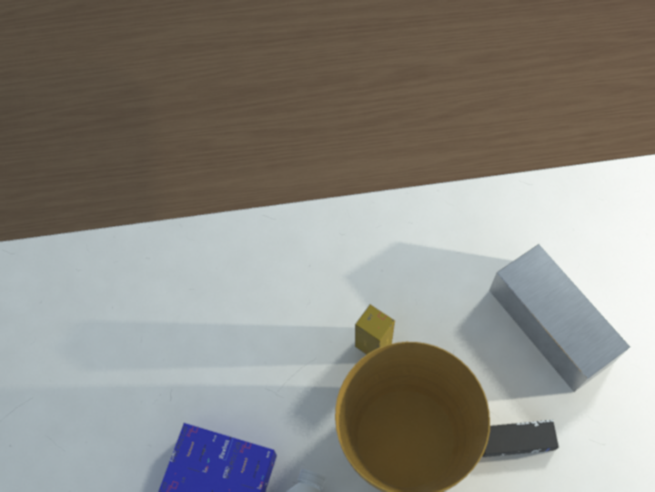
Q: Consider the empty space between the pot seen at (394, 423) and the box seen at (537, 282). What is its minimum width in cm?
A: 12.4cm
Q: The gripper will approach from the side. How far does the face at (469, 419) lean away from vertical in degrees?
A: 13 deg
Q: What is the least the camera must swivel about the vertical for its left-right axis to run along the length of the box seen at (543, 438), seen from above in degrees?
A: 5 deg
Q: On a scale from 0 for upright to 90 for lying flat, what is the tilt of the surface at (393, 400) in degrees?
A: 90 deg
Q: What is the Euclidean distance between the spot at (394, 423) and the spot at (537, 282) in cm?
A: 24.3cm
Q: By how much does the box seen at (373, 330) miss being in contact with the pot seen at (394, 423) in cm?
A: 1.8cm
